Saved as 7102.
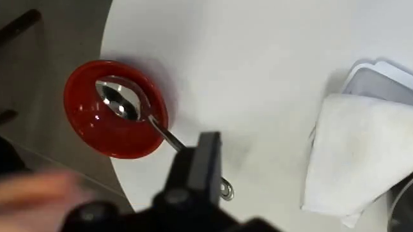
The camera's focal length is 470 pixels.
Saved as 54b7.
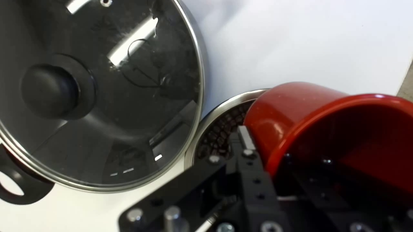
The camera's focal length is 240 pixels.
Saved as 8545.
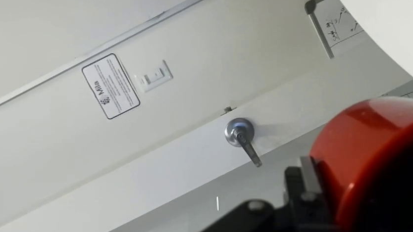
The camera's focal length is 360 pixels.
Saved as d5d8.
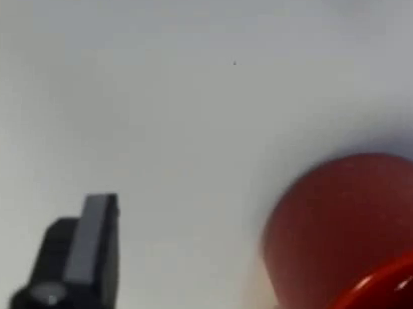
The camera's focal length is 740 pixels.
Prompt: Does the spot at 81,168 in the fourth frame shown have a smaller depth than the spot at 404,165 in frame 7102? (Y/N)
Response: Y

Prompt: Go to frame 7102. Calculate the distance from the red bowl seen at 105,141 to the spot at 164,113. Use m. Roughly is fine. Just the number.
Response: 0.11

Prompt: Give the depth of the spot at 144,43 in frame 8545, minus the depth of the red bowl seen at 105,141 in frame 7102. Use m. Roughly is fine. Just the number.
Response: 0.64

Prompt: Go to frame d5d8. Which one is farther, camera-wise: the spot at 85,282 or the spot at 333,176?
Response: spot at 333,176

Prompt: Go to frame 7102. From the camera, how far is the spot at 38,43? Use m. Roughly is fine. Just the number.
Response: 1.76

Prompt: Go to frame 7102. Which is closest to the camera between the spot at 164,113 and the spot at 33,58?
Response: spot at 164,113

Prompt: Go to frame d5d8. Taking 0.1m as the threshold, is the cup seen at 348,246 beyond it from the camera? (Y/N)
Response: Y

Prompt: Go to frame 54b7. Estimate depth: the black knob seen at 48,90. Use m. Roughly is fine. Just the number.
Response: 0.19

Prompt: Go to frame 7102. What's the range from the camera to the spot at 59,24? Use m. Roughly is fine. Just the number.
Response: 1.69

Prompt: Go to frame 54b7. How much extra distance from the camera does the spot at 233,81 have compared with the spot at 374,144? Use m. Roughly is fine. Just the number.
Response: 0.16

